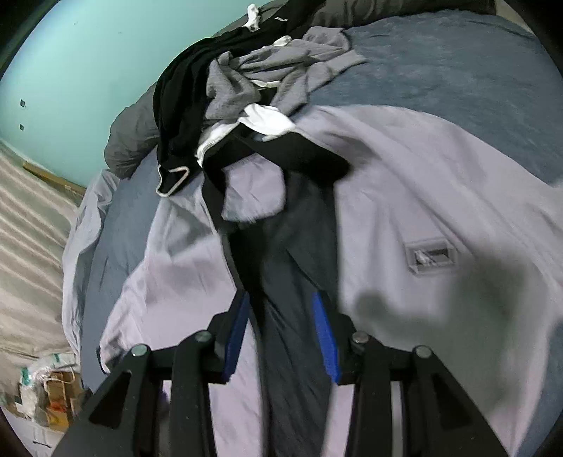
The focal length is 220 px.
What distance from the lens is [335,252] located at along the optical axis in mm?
194

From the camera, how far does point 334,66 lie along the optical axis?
1.010 ft

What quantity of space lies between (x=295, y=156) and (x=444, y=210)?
143 mm

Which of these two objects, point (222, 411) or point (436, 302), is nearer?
point (436, 302)

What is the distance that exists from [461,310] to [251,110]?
0.408m

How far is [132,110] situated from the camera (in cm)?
64.6

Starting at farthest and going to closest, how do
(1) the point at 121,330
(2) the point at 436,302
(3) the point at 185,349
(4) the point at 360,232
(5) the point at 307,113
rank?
(1) the point at 121,330, (5) the point at 307,113, (4) the point at 360,232, (2) the point at 436,302, (3) the point at 185,349

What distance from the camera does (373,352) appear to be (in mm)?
65

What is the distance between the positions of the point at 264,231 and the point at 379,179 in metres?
0.137

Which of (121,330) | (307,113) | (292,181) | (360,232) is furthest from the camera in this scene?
(121,330)

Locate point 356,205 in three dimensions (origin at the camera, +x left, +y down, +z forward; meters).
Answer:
(-0.071, -0.034, 0.196)

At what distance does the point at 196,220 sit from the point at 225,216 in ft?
0.179

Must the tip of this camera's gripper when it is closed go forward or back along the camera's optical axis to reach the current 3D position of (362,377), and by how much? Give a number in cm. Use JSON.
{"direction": "back", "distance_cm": 7.5}

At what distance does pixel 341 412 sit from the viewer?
0.135m

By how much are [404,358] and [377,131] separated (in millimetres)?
152

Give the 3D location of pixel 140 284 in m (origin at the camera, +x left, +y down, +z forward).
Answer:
(0.266, 0.083, 0.344)

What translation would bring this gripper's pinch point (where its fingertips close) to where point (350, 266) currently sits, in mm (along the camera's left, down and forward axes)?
(-59, -15, 51)

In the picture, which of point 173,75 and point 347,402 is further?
point 173,75

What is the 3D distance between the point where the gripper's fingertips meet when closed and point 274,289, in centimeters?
8.4

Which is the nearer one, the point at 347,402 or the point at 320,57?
the point at 347,402

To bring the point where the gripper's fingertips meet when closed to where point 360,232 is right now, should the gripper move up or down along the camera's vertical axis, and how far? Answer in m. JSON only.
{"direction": "up", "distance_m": 0.044}

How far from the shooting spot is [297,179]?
0.250 m

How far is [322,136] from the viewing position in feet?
0.570

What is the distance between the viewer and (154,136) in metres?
0.680

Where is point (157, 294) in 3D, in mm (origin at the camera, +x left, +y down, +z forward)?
(185, 79, 280)

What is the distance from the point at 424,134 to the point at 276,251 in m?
0.188

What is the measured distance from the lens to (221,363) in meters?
0.068
